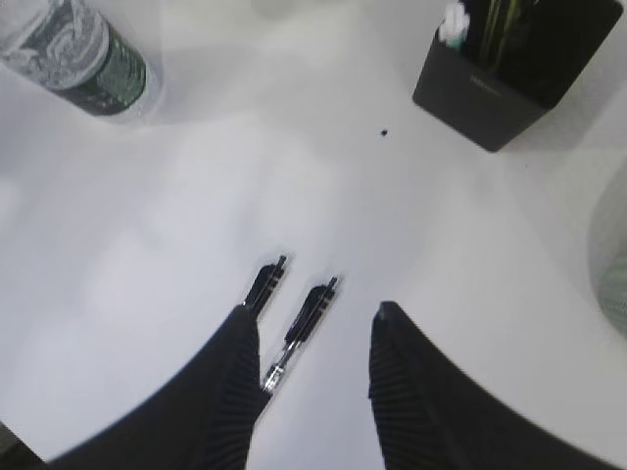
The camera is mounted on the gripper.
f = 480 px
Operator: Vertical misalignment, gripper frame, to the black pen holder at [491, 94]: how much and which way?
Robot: Up 2.3 centimeters.
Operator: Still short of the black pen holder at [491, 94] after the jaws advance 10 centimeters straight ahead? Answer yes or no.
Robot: Yes.
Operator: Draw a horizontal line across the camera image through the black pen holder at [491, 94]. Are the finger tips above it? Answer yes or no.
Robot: No.
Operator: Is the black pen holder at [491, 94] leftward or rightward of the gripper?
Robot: Right.
